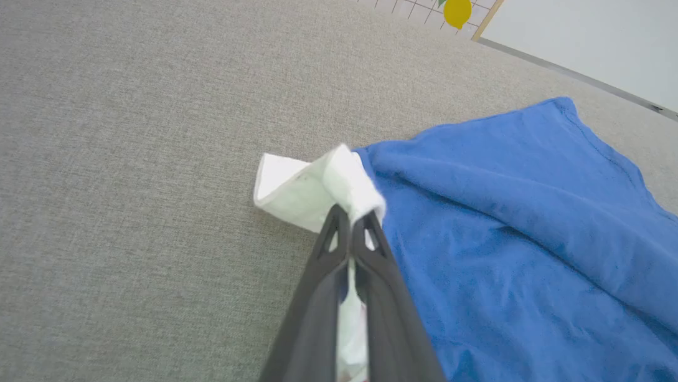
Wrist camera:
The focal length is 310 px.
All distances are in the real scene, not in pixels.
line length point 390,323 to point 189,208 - 14.4 cm.
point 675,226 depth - 25.4 cm.
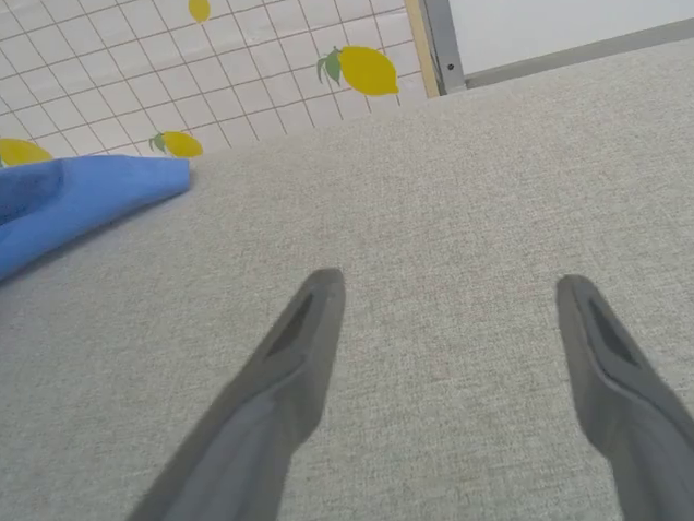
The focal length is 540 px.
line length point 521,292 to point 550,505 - 8.0 cm.
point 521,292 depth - 19.9 cm.
